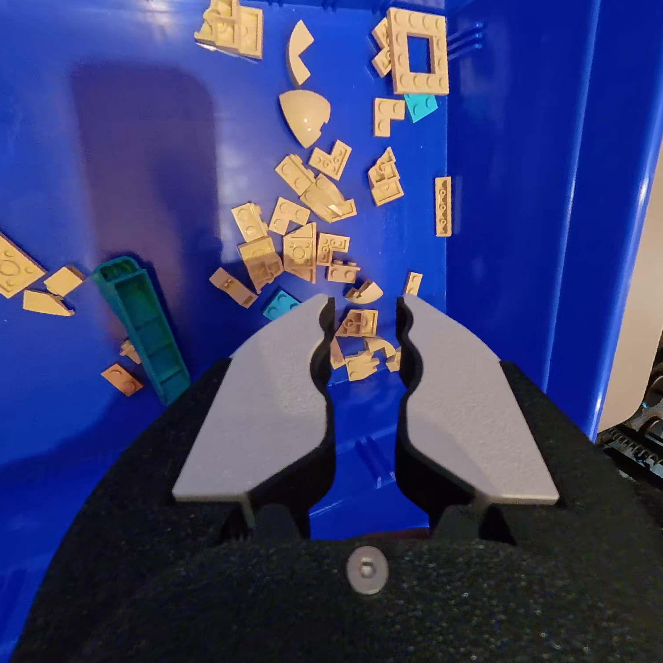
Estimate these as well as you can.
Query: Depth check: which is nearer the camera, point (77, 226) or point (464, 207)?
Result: point (77, 226)
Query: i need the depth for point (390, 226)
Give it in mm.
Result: ~194 mm
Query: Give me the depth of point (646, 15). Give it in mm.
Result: ~98 mm
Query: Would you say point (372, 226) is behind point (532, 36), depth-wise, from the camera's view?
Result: yes
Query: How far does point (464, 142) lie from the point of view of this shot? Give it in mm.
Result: ~176 mm
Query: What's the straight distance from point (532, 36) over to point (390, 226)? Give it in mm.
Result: ~98 mm
